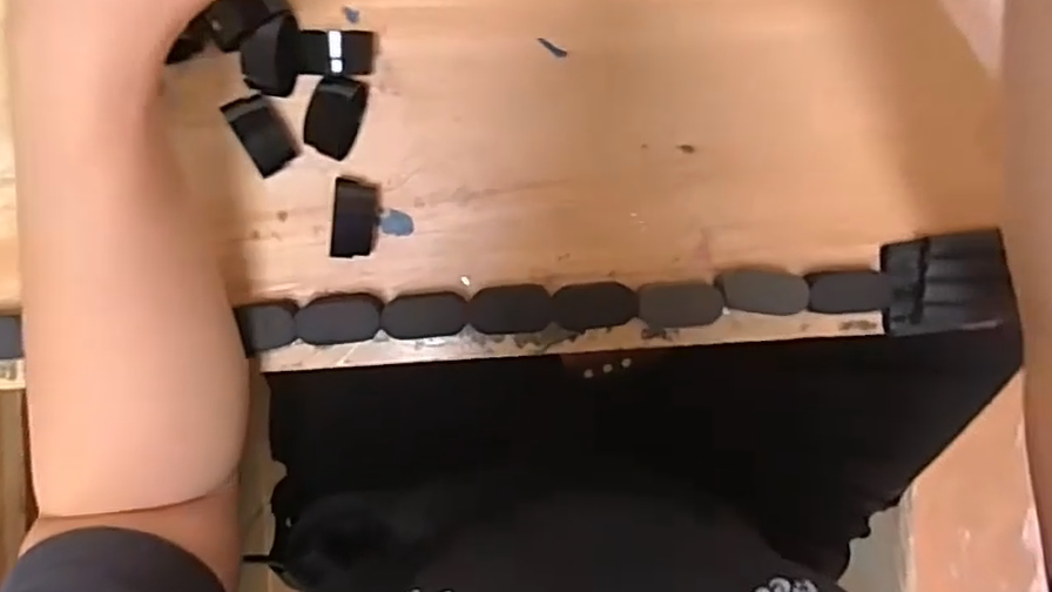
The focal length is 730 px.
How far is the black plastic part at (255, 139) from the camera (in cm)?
31.5
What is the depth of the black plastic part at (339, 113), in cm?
31.6
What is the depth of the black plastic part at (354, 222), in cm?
32.0
